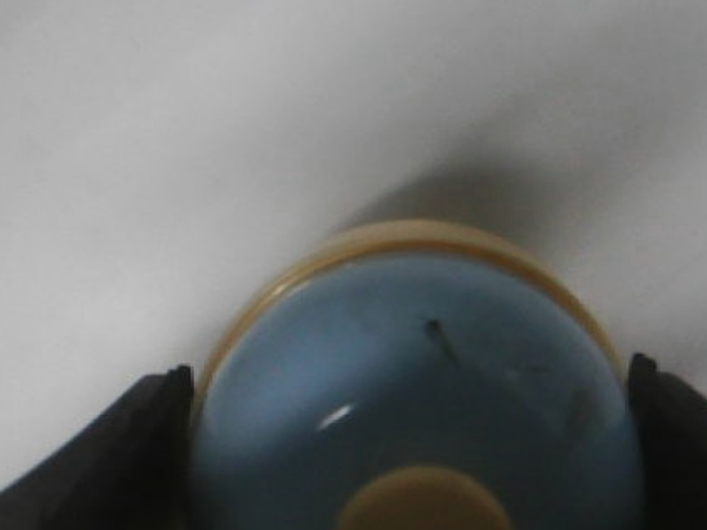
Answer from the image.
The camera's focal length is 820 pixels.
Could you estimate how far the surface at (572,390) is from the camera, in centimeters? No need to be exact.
9 cm

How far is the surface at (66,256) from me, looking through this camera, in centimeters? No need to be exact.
17 cm

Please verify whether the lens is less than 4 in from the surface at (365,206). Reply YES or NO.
NO

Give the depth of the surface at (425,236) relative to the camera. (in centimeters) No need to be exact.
12 cm

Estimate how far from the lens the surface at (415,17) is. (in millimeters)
162 mm

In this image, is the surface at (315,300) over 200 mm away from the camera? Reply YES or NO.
NO

